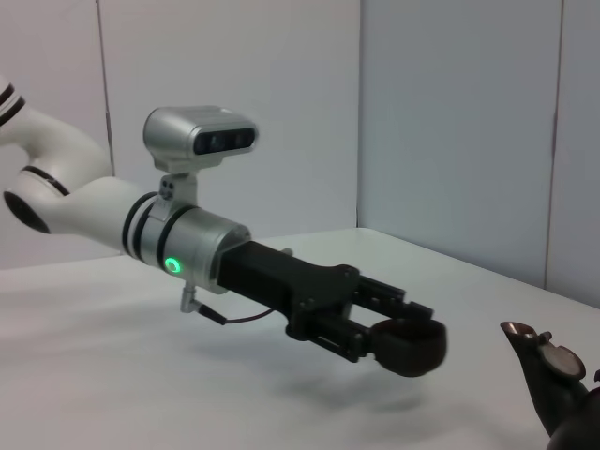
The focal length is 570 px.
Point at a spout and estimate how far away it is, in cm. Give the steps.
Position in the image: (553, 369)
Edges: (526, 379), (578, 358)
Apparent span = sqrt((578 - 526)^2 + (379 - 358)^2) = 56 px
Real span ≈ 2.8 cm
Depth = focal length * real span / apparent span = 570 * 2.8 / 56 = 28.5 cm
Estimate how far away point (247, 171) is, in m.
0.88
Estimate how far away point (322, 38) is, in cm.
88.3
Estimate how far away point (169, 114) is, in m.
0.40
